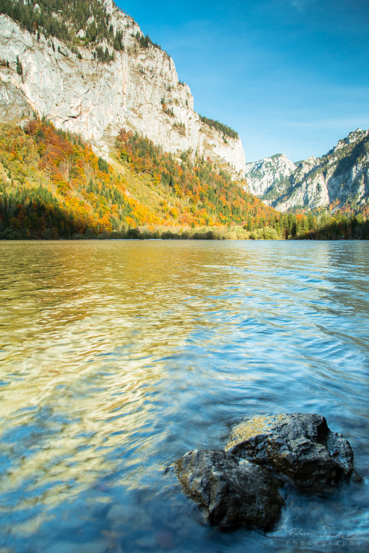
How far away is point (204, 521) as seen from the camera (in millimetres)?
2703

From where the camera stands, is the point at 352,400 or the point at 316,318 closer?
the point at 352,400

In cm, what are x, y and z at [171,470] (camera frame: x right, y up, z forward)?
(-15, -224, 338)

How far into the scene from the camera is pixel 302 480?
126 inches

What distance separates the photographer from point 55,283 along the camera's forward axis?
16.4 m

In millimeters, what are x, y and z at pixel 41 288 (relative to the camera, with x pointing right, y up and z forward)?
(-7234, -628, 14758)

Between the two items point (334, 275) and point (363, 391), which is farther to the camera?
point (334, 275)

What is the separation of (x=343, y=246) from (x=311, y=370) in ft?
244

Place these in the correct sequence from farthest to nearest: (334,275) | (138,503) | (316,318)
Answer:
1. (334,275)
2. (316,318)
3. (138,503)

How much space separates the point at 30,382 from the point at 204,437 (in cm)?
355

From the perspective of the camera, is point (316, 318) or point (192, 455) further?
point (316, 318)

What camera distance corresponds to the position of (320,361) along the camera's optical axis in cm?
689

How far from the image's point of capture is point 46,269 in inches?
899

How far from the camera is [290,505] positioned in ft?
9.63

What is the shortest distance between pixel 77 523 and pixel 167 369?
370 cm

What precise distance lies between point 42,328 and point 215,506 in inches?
304

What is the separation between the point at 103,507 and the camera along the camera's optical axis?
291 cm

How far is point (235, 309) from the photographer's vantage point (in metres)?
11.7

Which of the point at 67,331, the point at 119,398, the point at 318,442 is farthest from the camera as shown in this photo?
the point at 67,331

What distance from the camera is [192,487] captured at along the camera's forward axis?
294 cm

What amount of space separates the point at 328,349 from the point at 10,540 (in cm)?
733

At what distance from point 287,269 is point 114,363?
21912mm

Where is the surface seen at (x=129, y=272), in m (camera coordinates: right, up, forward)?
(-4.24, 0.32, 22.39)
